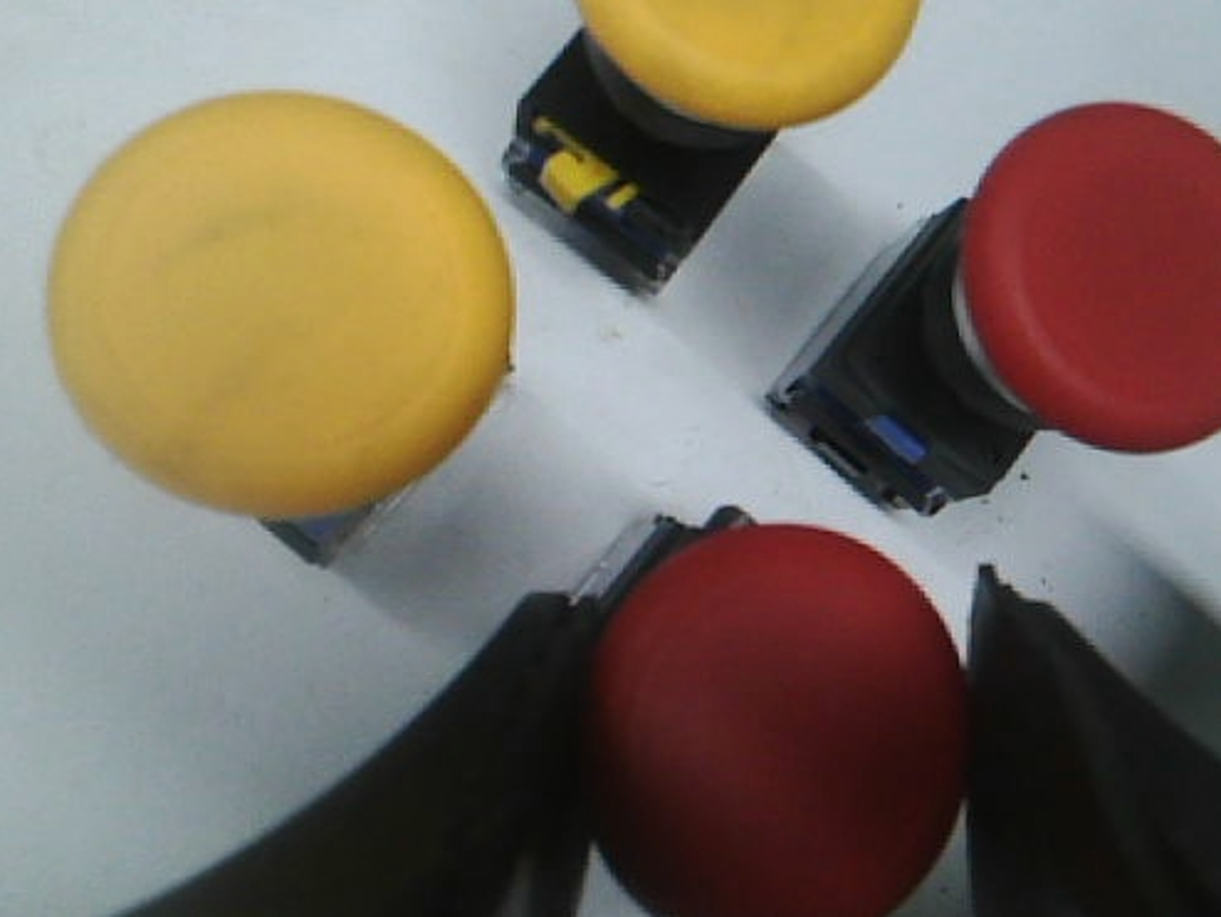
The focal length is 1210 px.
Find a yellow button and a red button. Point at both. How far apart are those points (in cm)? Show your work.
Yellow button: at (280, 295), depth ≈ 10.6 cm
Red button: at (1120, 258), depth ≈ 12.9 cm
Offset across the image ≈ 7.9 cm
Depth offset = 12.9 − 10.6 = 2.3 cm
Total distance = √(offset across the image² + depth offset²) = √(7.9² + 2.3²) = 8.2 cm
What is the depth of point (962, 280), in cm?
12.7
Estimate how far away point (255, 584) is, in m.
0.17
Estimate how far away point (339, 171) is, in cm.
10.9
